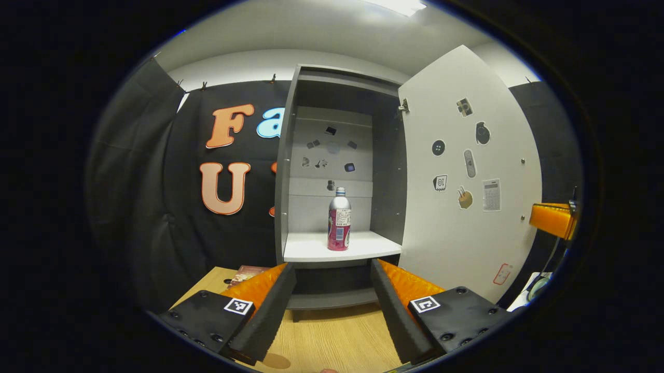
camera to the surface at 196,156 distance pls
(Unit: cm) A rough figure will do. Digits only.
71
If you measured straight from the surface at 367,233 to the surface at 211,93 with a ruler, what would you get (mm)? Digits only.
1397
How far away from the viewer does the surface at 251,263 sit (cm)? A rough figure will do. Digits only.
78
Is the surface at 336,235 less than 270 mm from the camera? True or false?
False
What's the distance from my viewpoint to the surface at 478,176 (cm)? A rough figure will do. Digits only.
22
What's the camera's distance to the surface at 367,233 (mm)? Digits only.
669
